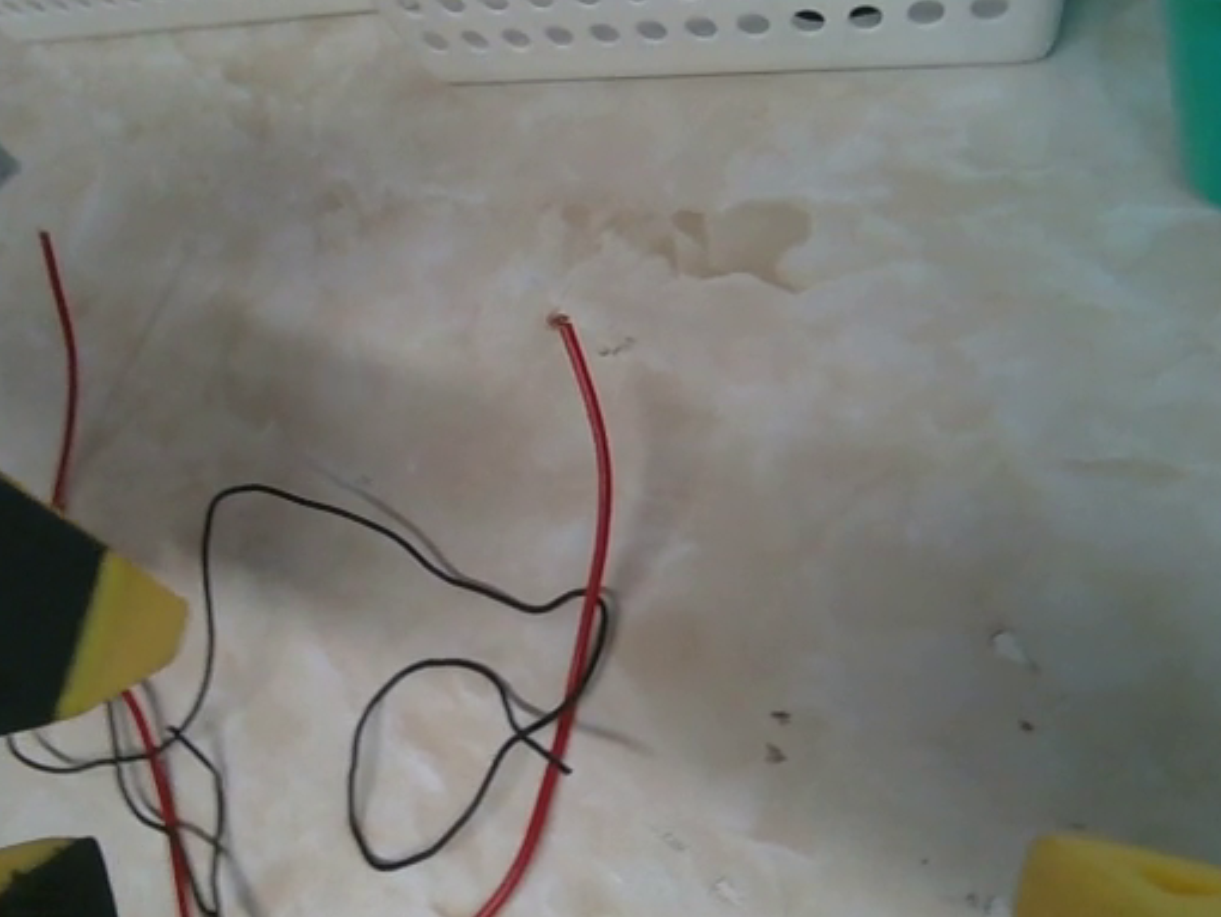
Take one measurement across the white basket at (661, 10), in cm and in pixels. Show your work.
True size ≈ 18.7 cm
Edge pixels: (384, 13), (1059, 13)
Size in the image = 1059 - 384 = 675 px
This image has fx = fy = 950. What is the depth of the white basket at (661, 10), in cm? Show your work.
Depth = focal length · true size / size in the image = 950 · 18.7 / 675 = 26.3 cm
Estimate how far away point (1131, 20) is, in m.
0.236
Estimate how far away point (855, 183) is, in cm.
25.0
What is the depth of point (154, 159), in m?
0.371
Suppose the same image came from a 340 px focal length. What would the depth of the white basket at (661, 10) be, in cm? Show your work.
Depth = focal length · true size / size in the image = 340 · 18.7 / 675 = 9.4 cm
